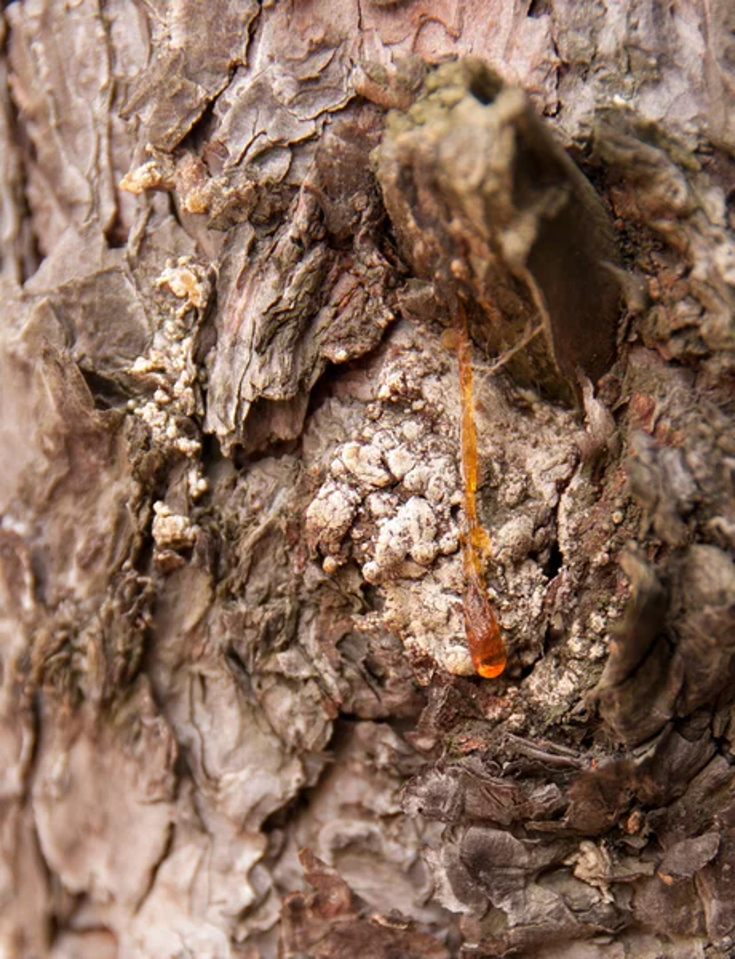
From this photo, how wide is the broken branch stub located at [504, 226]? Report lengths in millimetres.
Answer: 27 mm.
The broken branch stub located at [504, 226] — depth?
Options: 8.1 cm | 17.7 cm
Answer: 17.7 cm
